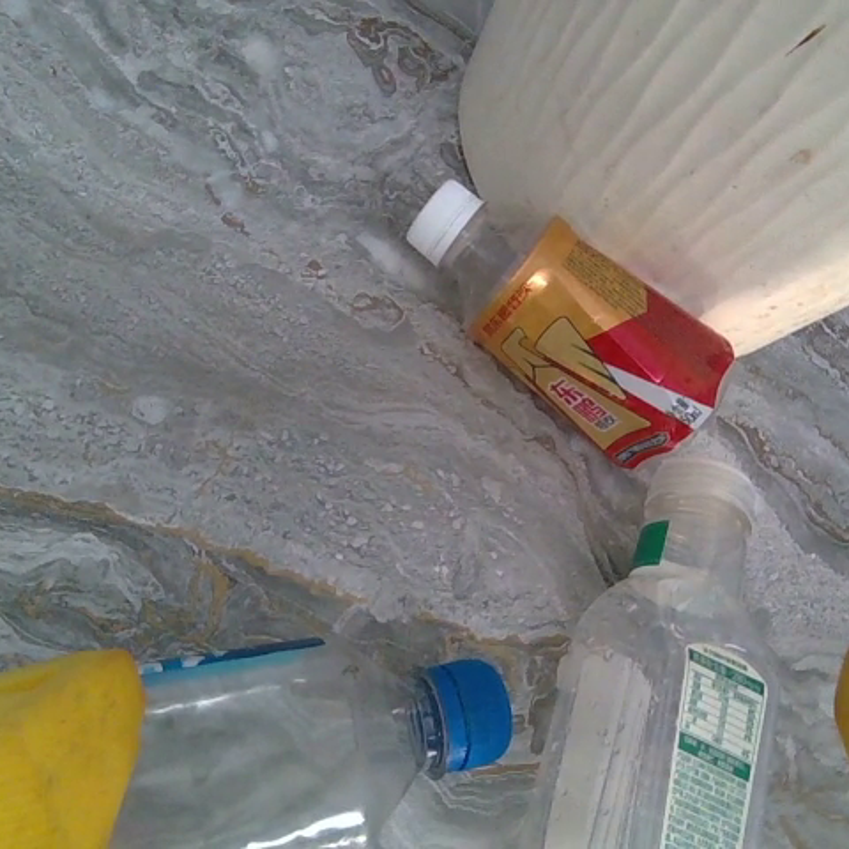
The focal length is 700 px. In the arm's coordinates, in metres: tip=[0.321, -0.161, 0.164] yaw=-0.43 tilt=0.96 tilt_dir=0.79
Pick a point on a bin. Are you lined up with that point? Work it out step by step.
Bin: at (750, 142)
Spot straight below the gripper: (280, 717)
Offset right in the picture: about 0.104 m
Offset up in the picture: about 0.164 m
Picture right, in the arm's axes = (cos(yaw), sin(yaw)) = (cos(-0.43), sin(-0.43)) = (0.909, -0.417)
Picture up, in the arm's axes = (-sin(yaw), cos(yaw)) = (0.417, 0.909)
Move = offset right * picture right + offset up * picture up = 0.104 * (0.909, -0.417) + 0.164 * (0.417, 0.909) = (0.163, 0.106) m
Goal = tip + move = (0.321, -0.161) + (0.163, 0.106) = (0.484, -0.055) m
Distance to move = sqrt(0.163^2 + 0.106^2) = 0.194 m
Lined up (within 0.02 m)? 0.194 >= 0.02, so no
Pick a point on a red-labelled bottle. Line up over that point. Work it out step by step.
Red-labelled bottle: at (609, 354)
Spot straight below the gripper: (280, 717)
Offset right in the picture: about 0.093 m
Offset up in the picture: about 0.121 m
Picture right, in the arm's axes = (cos(yaw), sin(yaw)) = (cos(-0.43), sin(-0.43)) = (0.909, -0.417)
Picture up, in the arm's axes = (-sin(yaw), cos(yaw)) = (0.417, 0.909)
Move = offset right * picture right + offset up * picture up = 0.093 * (0.909, -0.417) + 0.121 * (0.417, 0.909) = (0.135, 0.071) m
Goal = tip + move = (0.321, -0.161) + (0.135, 0.071) = (0.456, -0.090) m
Distance to move = sqrt(0.135^2 + 0.071^2) = 0.153 m
Lined up already (within 0.02 m)? 0.153 >= 0.02, so no
